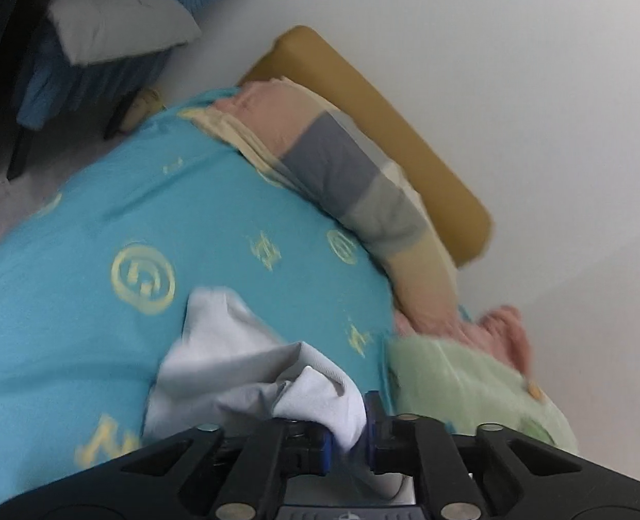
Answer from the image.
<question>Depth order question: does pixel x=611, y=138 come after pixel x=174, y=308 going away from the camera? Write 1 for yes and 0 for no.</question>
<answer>1</answer>
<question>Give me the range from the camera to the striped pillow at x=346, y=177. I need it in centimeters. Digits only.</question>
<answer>71.2</answer>
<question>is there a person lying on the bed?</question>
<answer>no, nobody's there</answer>
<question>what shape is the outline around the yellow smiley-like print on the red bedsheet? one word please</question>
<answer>circle (the sheet's turquoise, not red)</answer>
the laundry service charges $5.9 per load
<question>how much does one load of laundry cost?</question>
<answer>$5.9</answer>
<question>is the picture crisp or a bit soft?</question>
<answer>a bit soft and blurry</answer>
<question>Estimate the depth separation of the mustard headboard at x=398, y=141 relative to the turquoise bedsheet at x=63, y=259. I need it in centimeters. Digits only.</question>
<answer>66.8</answer>
